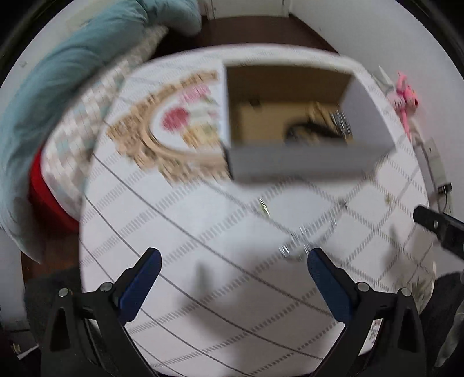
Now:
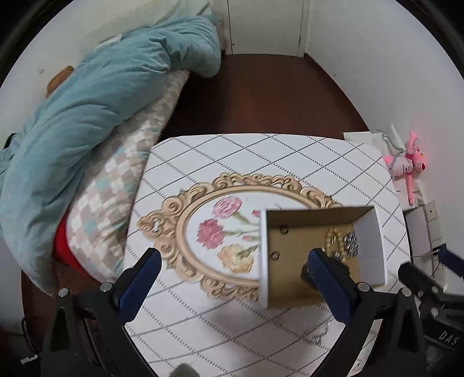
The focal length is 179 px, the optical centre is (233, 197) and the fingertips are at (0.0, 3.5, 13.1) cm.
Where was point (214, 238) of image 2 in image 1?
[179, 122]
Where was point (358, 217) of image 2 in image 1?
[342, 90]
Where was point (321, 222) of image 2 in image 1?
[299, 99]
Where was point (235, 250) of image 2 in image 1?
[201, 128]
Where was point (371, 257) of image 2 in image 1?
[367, 121]
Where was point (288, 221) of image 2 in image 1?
[258, 92]
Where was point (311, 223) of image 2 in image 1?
[288, 98]
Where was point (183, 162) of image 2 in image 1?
[154, 76]
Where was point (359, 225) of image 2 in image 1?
[346, 99]
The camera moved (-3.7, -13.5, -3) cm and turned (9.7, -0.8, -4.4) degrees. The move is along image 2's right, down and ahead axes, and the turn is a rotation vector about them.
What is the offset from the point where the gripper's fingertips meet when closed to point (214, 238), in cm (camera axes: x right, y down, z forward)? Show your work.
Match in image 1: (179, 122)
Lens distortion: too large to triangulate
Depth ≈ 27.2 cm
Right of the camera ≈ -3.0 cm
Down from the camera ≈ 6.4 cm
From the fingertips = (right, down, depth) - fingertips = (-3.0, 6.4, 27.2) - (0.0, 3.5, 13.1) = (-3.0, 2.9, 14.1) cm
Is that point where the fingertips would close? no
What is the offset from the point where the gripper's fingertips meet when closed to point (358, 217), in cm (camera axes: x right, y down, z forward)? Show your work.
Match in image 1: (342, 90)
Lens distortion: too large to triangulate
Depth ≈ 23.9 cm
Right of the camera ≈ 20.5 cm
Down from the camera ≈ 3.3 cm
From the fingertips = (right, down, depth) - fingertips = (20.5, 3.3, 23.9) - (0.0, 3.5, 13.1) = (20.5, -0.2, 10.8) cm
Is that point where the fingertips would close? no
